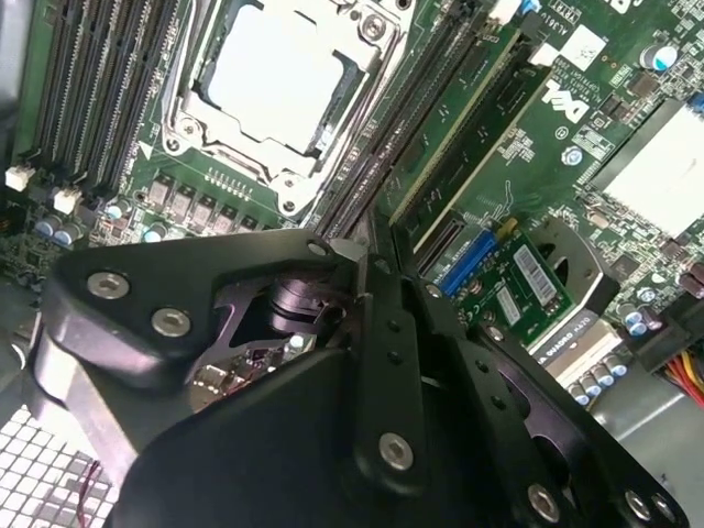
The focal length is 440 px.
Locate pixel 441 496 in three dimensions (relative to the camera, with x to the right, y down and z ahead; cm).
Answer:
(1.4, 3.6, 6.6)

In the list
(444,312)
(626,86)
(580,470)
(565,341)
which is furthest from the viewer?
(626,86)

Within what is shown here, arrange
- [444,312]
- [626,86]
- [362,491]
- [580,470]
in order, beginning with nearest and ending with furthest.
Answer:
[362,491] → [580,470] → [444,312] → [626,86]

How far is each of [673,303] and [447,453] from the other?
205 millimetres

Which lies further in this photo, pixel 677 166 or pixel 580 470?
pixel 677 166

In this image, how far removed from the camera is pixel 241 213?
203mm

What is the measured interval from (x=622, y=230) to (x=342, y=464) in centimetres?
19.2

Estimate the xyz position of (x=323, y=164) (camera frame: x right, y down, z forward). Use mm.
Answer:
(-11, -41, 186)

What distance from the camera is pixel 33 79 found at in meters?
0.174

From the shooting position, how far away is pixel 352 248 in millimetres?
140

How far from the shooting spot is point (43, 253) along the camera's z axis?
0.722 feet

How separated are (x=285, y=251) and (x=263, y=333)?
0.021 metres

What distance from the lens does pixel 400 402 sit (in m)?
0.074

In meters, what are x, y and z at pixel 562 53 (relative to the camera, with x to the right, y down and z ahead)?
(0.080, -0.079, 0.163)

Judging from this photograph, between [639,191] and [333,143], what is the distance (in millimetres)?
128

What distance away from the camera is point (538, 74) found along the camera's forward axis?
5.71 inches

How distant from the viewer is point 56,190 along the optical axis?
186 mm

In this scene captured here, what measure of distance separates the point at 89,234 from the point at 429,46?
17.9 cm

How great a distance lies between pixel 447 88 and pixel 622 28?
0.066 m

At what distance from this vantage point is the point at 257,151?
18.2cm

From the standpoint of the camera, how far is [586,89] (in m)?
0.170

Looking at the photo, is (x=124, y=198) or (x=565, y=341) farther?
(x=124, y=198)

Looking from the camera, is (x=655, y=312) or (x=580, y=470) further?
(x=655, y=312)
